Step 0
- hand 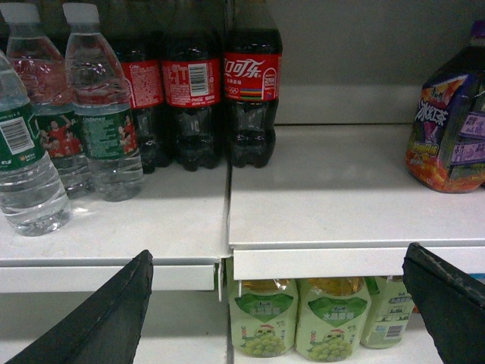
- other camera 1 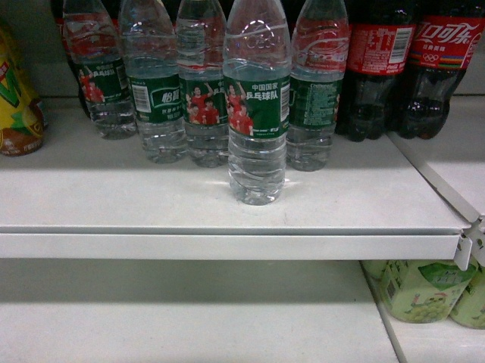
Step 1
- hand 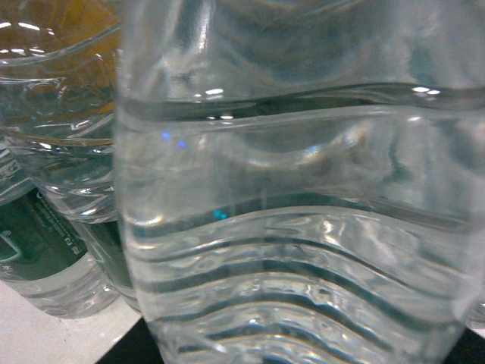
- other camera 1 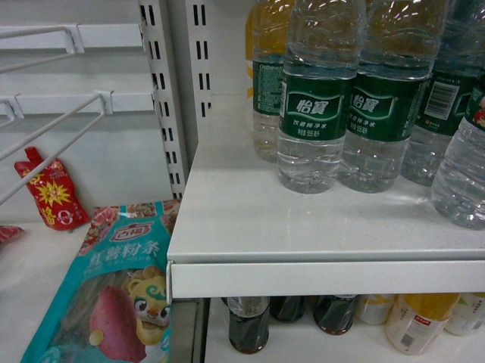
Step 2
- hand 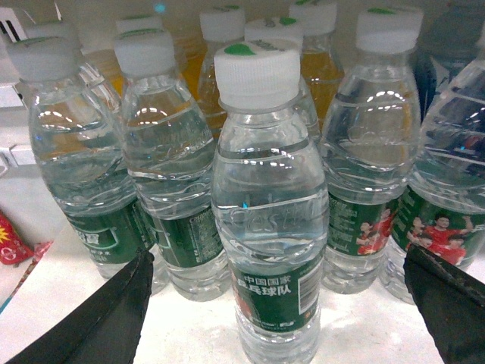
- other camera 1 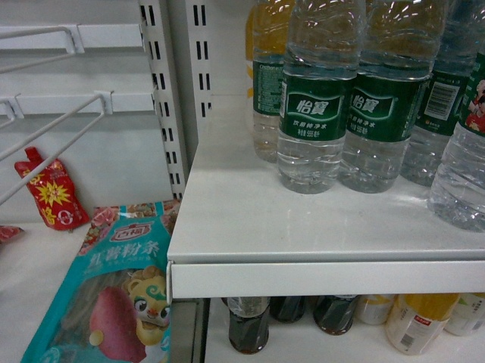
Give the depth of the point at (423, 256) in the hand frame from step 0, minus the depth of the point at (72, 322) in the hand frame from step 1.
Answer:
-12.0 centimeters
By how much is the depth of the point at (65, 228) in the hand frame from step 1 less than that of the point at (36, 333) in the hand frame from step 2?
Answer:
12.4 centimeters
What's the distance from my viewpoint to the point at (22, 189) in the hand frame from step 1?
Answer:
roughly 12.5 centimeters
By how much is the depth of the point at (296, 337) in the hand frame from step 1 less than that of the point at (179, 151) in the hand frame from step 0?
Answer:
37.0 centimeters
